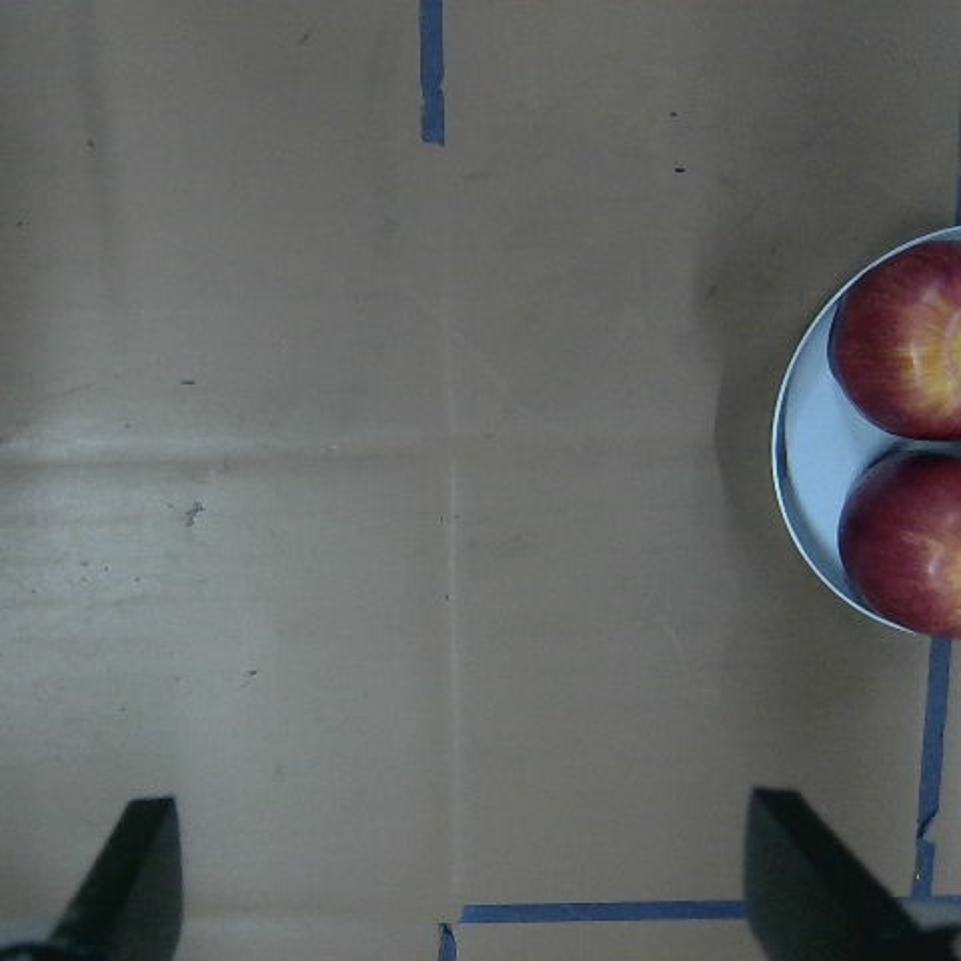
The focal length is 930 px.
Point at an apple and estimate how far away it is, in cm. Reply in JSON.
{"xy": [929, 325], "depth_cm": 34.5}
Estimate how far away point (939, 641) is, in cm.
43.3
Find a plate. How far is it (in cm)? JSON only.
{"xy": [821, 439], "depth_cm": 41.1}
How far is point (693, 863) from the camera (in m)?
0.453
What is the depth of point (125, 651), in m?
0.442
